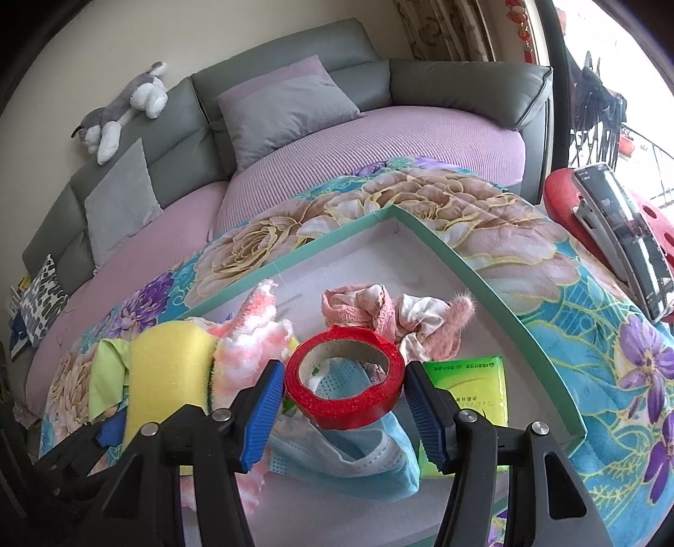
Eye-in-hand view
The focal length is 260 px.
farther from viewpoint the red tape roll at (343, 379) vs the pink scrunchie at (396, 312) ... The pink scrunchie.
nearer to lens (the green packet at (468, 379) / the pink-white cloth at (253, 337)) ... The green packet.
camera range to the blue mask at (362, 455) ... 105 mm.
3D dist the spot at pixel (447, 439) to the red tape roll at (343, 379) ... 68 mm.
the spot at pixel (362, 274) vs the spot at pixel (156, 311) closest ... The spot at pixel (362, 274).
